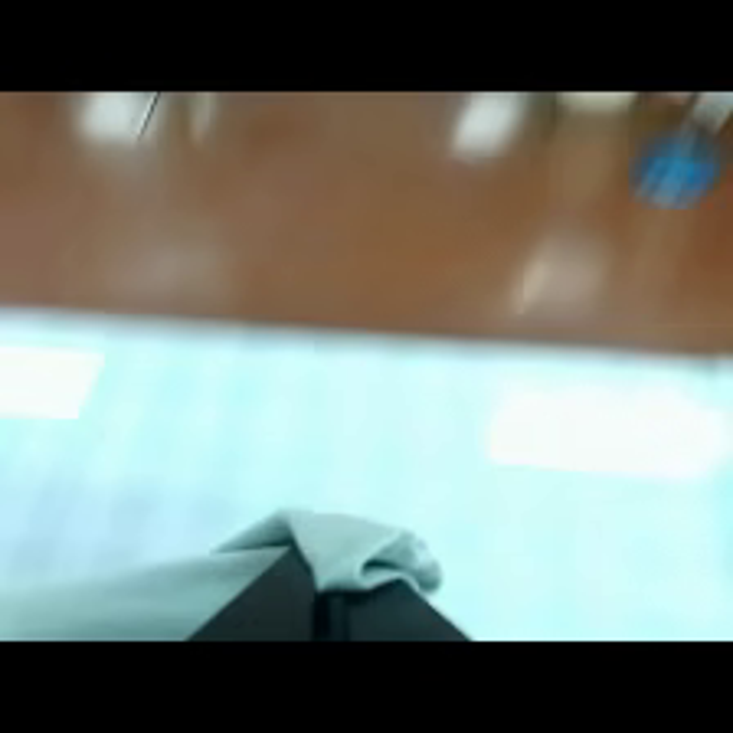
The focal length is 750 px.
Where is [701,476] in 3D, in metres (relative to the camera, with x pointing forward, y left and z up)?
(0.719, -0.367, -0.066)

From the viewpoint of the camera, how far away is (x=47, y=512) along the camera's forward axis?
28.44 inches

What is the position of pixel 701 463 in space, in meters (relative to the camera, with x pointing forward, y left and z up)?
(0.728, -0.371, -0.054)

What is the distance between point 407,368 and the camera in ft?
2.67

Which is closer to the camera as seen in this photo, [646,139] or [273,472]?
[273,472]

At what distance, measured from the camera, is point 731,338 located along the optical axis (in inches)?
32.27

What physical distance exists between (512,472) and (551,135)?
554 mm

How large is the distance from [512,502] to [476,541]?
57 mm

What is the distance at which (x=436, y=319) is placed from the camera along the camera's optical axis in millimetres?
855

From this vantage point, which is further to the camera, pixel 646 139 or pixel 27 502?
pixel 646 139

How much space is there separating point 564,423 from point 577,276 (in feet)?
0.71

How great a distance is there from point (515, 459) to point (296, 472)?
216mm

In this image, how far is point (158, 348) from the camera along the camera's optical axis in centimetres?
84.6

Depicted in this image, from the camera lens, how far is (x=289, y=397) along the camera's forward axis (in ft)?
2.61

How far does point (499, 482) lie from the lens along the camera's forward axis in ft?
2.37

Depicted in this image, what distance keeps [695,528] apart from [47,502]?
60.9cm

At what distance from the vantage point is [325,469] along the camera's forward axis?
73.9cm

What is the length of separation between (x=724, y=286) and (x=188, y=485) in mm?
644

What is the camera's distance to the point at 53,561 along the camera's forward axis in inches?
27.13

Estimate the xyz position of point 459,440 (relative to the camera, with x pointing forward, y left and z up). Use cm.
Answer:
(75.4, -14.2, -3.3)

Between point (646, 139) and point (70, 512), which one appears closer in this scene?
point (70, 512)
